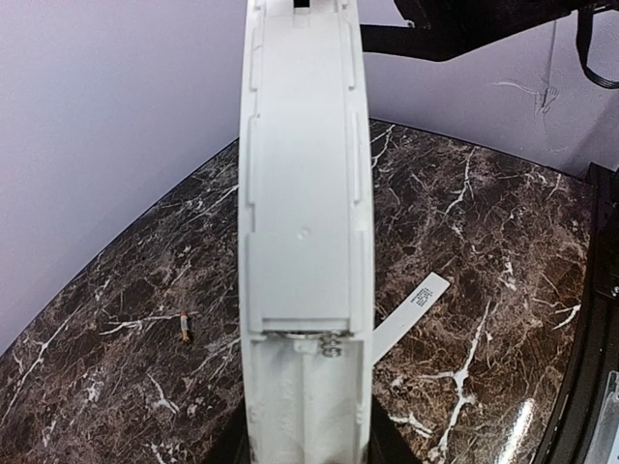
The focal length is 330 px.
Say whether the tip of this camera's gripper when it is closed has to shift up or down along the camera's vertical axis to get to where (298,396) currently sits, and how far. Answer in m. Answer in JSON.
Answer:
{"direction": "up", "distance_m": 0.017}

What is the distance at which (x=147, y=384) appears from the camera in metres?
0.352

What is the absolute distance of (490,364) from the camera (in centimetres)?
29.1

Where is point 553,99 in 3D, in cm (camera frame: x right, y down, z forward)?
(45.3, -24.1, 44.2)

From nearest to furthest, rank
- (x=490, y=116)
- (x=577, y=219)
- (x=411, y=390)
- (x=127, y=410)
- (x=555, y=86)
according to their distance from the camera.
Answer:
(x=411, y=390), (x=127, y=410), (x=577, y=219), (x=555, y=86), (x=490, y=116)

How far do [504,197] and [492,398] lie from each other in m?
0.307

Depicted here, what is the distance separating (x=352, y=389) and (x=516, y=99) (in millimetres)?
644

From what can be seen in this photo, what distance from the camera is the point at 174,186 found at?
67.6cm

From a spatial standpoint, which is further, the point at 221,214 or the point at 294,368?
the point at 221,214

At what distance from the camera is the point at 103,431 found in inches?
12.20

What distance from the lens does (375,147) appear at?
0.593m

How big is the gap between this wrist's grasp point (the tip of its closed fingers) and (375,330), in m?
0.274

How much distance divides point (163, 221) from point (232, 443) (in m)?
0.552

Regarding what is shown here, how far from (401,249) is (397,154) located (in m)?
0.222

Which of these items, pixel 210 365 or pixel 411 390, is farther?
pixel 210 365

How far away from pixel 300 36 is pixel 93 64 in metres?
0.574

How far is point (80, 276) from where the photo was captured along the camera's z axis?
513 millimetres

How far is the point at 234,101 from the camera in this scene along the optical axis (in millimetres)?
723

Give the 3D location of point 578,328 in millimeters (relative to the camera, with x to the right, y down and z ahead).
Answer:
(323, 111, 282)

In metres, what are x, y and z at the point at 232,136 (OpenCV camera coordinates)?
(-0.163, -0.229, 0.756)

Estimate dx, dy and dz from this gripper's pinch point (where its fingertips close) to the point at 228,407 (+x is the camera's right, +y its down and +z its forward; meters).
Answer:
(-0.081, 0.134, 0.227)

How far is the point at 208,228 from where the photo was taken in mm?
527

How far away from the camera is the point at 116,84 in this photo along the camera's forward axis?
0.496 m

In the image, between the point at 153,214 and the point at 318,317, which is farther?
the point at 153,214

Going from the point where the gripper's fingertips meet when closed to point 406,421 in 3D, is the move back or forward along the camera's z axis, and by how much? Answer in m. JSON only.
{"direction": "forward", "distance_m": 0.183}

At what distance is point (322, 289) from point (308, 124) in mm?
35

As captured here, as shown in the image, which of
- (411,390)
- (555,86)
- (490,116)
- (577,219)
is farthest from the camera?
(490,116)
